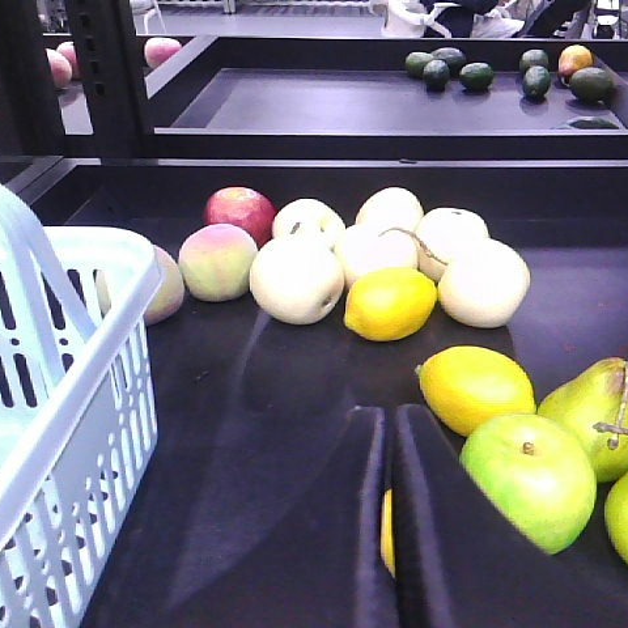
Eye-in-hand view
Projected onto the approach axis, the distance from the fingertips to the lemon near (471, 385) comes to 0.30m.
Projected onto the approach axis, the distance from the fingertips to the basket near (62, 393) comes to 0.15m.
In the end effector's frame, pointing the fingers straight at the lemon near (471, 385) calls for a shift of 0.06m right and 0.15m down.
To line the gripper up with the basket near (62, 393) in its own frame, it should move 0.14m left and 0.07m down.
